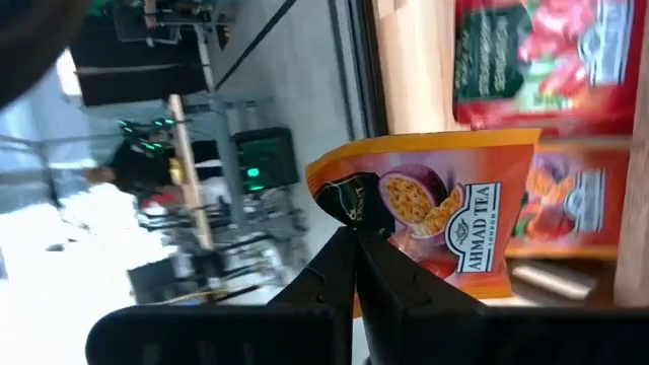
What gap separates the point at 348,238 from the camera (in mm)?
95

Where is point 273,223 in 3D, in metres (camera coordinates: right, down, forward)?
(-0.476, 0.338, 2.955)

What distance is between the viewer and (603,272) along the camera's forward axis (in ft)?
0.538

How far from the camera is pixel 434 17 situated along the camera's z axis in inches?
10.30

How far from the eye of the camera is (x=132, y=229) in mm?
3342

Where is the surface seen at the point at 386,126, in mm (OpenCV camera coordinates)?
(62, -61, 337)

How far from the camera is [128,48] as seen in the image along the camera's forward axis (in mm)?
3611

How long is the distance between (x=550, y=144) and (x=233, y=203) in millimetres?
2658

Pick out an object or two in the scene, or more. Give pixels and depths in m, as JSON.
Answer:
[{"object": "small flat orange sachet", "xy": [436, 228], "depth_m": 0.104}]

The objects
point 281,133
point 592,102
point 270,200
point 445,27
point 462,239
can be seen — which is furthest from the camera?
point 270,200

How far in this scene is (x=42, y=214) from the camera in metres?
3.127

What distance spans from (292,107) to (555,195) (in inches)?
97.50

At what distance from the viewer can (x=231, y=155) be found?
2496 mm

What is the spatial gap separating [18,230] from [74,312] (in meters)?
0.938

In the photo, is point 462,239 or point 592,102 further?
point 592,102

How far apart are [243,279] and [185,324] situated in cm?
385.2

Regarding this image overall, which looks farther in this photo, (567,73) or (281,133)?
(281,133)

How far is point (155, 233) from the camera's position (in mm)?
3148
